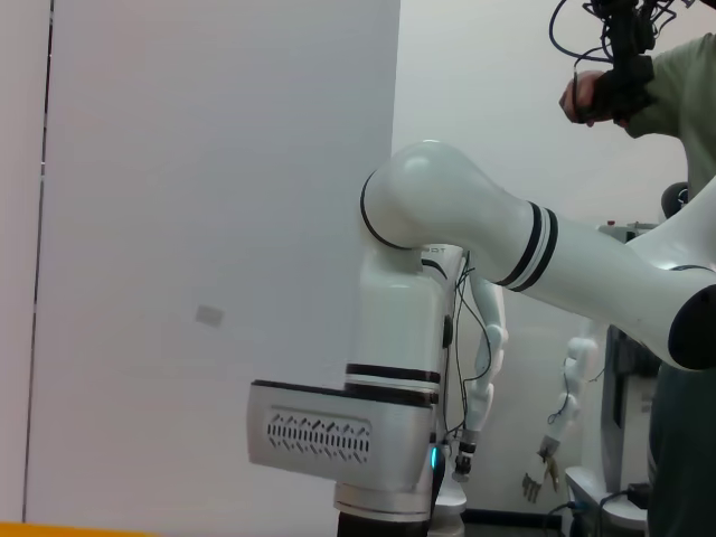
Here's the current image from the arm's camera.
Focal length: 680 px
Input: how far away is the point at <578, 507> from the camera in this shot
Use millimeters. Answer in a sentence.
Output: The camera is separated from the point at <578, 507> by 2711 mm.
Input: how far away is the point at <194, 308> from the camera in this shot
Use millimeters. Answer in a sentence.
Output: The camera is separated from the point at <194, 308> by 809 mm.
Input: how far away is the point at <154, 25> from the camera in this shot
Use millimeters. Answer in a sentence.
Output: The camera is separated from the point at <154, 25> by 791 mm.
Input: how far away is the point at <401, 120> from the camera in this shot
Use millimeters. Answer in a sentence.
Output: The camera is separated from the point at <401, 120> by 2830 mm.
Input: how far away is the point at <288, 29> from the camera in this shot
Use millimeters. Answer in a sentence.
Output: The camera is separated from the point at <288, 29> by 799 mm.
